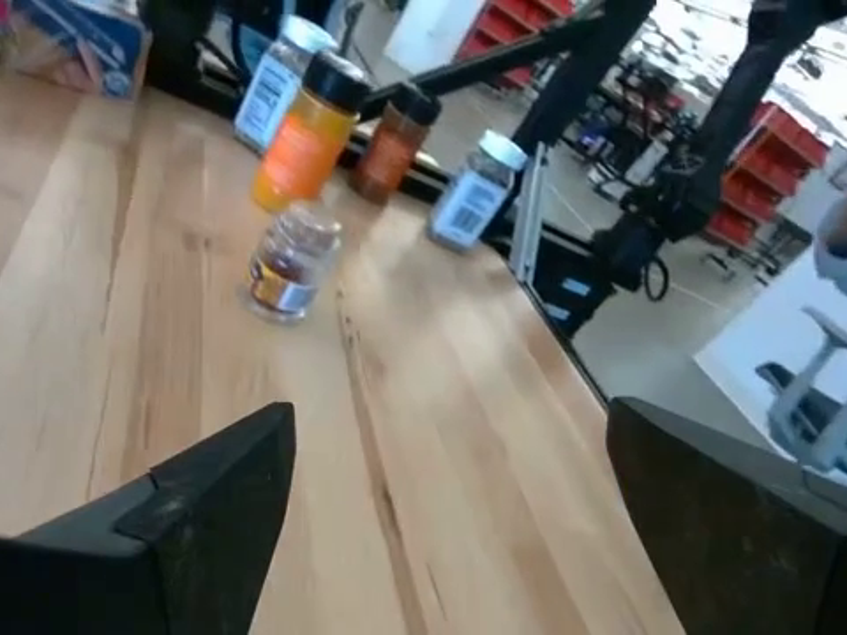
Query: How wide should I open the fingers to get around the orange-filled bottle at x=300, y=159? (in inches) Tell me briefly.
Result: The orange-filled bottle at x=300, y=159 is roughly 1.7 inches across.
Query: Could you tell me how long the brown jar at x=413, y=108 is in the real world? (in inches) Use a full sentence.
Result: Physically, the brown jar at x=413, y=108 is about 4.1 inches in length.
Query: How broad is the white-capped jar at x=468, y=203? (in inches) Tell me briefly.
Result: The white-capped jar at x=468, y=203 measures 1.9 inches across.
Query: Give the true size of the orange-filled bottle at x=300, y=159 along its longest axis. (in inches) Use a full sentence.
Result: The longest visible dimension of the orange-filled bottle at x=300, y=159 is 4.5 inches.
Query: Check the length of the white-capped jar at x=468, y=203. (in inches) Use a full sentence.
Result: From one end to the other, the white-capped jar at x=468, y=203 is roughly 4.2 inches.
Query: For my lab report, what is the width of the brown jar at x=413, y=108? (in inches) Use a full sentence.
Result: The breadth of the brown jar at x=413, y=108 is about 1.5 inches.
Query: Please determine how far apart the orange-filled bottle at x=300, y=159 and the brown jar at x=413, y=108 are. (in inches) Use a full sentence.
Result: The distance of the orange-filled bottle at x=300, y=159 from the brown jar at x=413, y=108 is about 5.9 inches.
